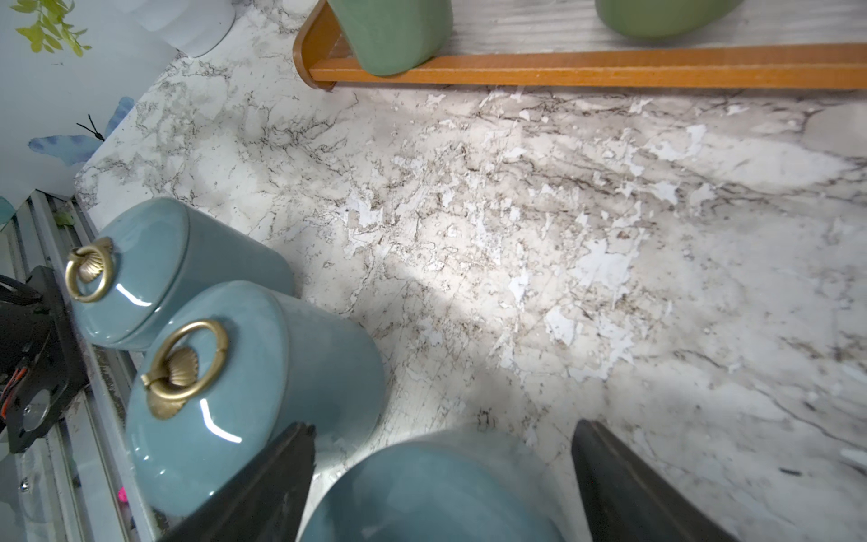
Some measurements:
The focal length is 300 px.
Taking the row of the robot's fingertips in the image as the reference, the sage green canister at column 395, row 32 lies above it.
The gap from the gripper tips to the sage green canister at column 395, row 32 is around 21.3cm.
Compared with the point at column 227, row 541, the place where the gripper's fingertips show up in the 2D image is higher.
